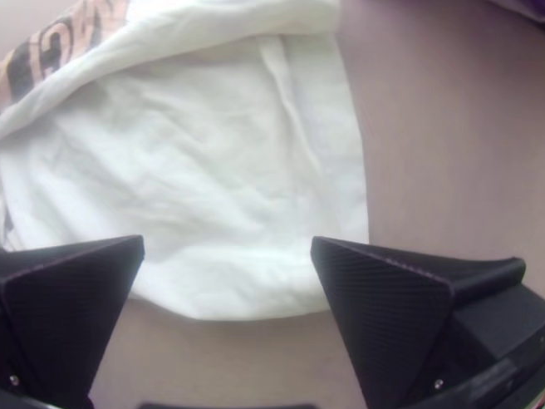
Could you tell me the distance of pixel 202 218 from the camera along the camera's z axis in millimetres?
198

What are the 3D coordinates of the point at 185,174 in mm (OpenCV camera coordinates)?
(-62, -21, 198)

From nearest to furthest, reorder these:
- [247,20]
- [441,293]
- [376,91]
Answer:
[441,293] → [247,20] → [376,91]

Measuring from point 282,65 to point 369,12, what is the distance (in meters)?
0.079

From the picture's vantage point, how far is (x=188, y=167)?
0.197 m

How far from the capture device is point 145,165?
0.203 meters

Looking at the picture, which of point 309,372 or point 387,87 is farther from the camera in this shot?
point 309,372

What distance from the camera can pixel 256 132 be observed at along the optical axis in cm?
18.8

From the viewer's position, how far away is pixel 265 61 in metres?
0.181

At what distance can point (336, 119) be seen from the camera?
178mm

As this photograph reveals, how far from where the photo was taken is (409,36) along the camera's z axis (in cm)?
16.1

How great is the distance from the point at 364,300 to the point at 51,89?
270 mm

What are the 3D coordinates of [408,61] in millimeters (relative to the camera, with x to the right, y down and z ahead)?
(98, -94, 164)

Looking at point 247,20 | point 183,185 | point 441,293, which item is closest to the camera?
point 441,293

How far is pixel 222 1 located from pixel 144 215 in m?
0.165

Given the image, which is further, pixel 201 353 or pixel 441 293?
pixel 201 353

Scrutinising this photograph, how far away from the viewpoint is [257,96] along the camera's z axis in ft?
0.605

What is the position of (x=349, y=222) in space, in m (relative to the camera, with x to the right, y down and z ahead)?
(0.051, 0.012, 0.184)

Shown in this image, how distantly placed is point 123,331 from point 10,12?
522mm

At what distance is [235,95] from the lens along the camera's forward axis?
18.7 cm

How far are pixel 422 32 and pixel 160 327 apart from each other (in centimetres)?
31.3

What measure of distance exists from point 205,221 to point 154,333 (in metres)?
0.122

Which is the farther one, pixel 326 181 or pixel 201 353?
pixel 201 353
